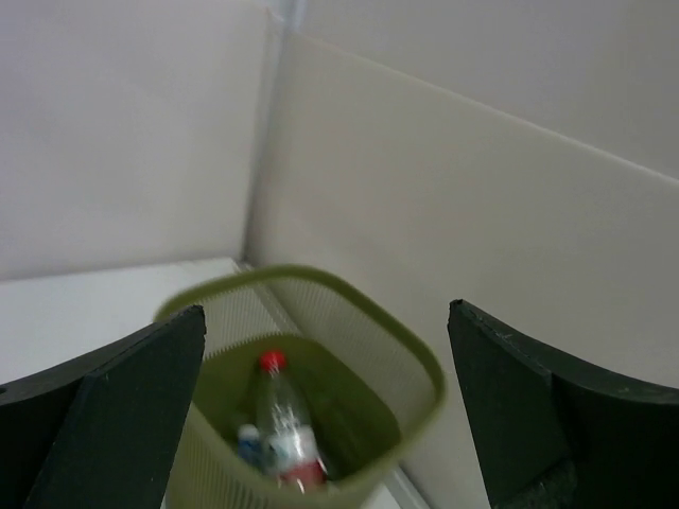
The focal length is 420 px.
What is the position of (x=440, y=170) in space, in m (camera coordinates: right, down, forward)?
(0.130, -0.115, 0.551)

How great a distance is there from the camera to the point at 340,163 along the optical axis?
73.2cm

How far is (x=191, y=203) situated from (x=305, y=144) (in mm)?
290

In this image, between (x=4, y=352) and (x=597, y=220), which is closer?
(x=597, y=220)

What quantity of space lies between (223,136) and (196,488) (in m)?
0.70

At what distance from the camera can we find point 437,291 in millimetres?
570

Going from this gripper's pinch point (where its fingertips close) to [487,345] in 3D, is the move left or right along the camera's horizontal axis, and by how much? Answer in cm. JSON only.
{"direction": "right", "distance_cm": 4.3}

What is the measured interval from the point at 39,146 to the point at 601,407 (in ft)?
2.85

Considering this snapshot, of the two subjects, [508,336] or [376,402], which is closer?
[508,336]

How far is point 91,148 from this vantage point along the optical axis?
2.451 feet

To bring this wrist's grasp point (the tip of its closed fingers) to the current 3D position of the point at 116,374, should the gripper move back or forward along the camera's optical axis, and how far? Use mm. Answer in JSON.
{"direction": "back", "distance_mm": 59}

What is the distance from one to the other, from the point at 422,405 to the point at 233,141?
700 millimetres

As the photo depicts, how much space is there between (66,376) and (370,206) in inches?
23.89

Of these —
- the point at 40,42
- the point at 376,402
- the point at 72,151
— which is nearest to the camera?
the point at 376,402

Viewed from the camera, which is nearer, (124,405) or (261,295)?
(124,405)

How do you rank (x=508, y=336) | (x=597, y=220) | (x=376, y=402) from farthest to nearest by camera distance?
(x=376, y=402)
(x=597, y=220)
(x=508, y=336)

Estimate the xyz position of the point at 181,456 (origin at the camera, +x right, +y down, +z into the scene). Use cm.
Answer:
(-13.9, 17.4, 36.3)

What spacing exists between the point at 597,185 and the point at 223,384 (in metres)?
0.46

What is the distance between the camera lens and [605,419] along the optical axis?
6.1cm

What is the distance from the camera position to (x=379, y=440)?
18.59 inches

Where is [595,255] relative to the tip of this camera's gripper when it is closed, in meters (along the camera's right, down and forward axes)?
(0.249, -0.022, 0.250)

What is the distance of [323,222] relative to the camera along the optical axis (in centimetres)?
79.1

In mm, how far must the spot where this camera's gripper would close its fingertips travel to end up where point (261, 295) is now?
359

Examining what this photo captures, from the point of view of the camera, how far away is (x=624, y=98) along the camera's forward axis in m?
0.37

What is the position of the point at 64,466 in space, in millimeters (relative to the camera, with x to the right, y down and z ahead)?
(-49, 37, 74)

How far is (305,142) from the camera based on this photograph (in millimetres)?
819

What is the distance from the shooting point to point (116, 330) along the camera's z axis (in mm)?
729
